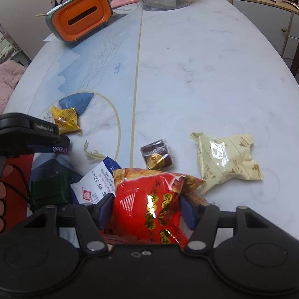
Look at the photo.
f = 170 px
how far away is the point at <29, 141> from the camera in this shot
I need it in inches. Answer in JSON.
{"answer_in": 5.7}
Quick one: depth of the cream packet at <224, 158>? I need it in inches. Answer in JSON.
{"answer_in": 6.3}
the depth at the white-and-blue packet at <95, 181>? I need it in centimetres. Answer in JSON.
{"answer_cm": 20.5}
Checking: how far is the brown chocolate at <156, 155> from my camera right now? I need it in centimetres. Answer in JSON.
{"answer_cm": 19.1}
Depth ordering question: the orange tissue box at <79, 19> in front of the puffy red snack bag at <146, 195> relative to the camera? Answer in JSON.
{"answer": false}
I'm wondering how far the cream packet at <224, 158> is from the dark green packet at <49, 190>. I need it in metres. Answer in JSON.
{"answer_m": 0.239}
